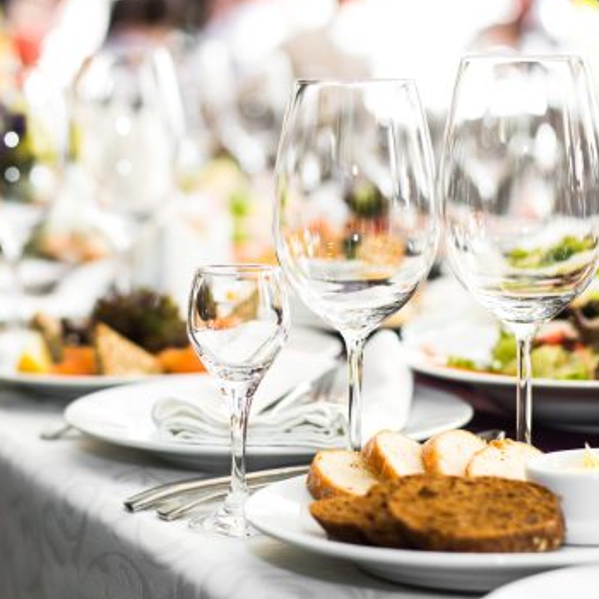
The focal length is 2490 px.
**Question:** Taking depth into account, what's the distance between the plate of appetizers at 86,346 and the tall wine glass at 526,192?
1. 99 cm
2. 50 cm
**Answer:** 2. 50 cm

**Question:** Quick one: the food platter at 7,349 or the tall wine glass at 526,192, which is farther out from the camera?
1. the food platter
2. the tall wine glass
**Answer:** 1. the food platter

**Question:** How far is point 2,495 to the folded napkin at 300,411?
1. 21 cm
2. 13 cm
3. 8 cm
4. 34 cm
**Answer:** 1. 21 cm

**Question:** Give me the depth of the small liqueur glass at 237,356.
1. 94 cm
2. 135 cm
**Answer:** 2. 135 cm

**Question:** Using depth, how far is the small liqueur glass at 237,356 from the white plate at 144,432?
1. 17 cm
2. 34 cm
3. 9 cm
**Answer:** 1. 17 cm

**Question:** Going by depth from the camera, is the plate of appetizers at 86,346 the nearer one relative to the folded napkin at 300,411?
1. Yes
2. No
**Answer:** 2. No

